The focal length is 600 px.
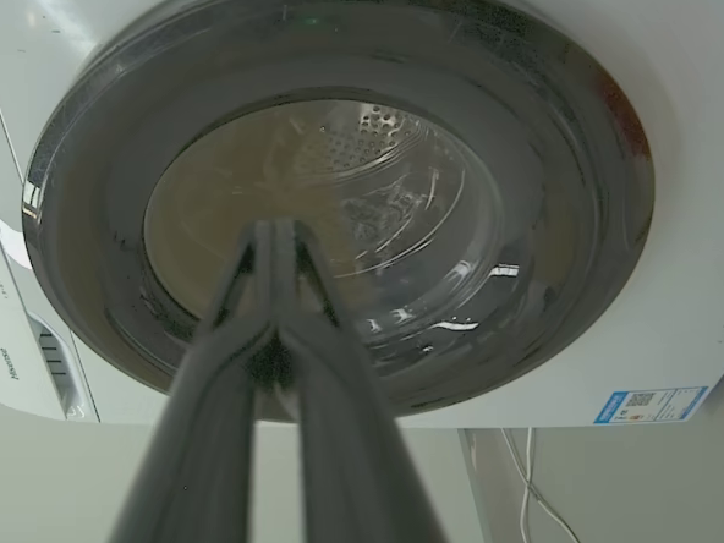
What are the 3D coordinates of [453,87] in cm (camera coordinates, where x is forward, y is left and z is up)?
(39.3, -5.8, 11.9)

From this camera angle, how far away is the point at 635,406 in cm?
77.0

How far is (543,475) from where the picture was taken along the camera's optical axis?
4.335 ft

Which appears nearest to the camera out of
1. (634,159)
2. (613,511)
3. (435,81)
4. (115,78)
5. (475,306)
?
(115,78)

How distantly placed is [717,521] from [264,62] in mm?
791

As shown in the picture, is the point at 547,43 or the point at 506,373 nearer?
the point at 547,43

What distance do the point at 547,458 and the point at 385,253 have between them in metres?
0.858

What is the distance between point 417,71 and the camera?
14.93 inches

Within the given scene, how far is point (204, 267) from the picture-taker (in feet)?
1.815

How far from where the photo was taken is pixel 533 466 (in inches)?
53.77

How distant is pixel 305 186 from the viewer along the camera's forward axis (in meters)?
0.538

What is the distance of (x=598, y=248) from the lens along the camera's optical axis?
1.678ft

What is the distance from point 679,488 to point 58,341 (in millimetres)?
807

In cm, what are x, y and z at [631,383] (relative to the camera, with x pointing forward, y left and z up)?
(73.4, -29.2, -12.1)

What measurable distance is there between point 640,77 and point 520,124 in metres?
0.103

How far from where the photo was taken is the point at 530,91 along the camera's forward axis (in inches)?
15.53

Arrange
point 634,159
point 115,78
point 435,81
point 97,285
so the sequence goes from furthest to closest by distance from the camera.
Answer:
point 97,285, point 634,159, point 435,81, point 115,78

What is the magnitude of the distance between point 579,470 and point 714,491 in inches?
14.49

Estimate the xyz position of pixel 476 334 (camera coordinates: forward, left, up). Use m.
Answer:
(0.610, -0.105, -0.058)

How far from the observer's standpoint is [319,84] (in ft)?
1.260

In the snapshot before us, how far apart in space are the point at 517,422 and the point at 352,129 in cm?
44.5

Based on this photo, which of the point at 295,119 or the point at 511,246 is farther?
the point at 511,246

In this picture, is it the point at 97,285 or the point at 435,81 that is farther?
the point at 97,285
